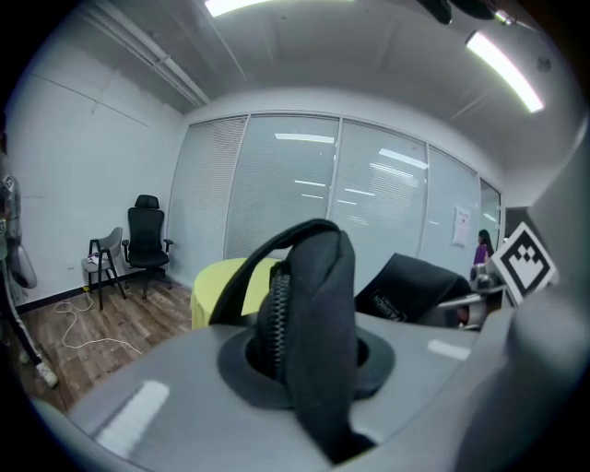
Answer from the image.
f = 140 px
From where the picture was taken, pixel 307,185 is about 1.4m away.
The camera is separated from pixel 294,142 by 1.4m.
Between pixel 313,208 and pixel 294,142, the distance is 0.8m.
Looking through the camera, pixel 241,218 is about 1.5m away.
The picture puts pixel 387,126 at a depth of 1.2m.
Looking at pixel 407,165 and pixel 188,135, the one further back is pixel 188,135.
A straight line from pixel 407,165 to pixel 241,218 would be 2.0m long.
From the look of it, pixel 313,208 is 1.4m from the camera.
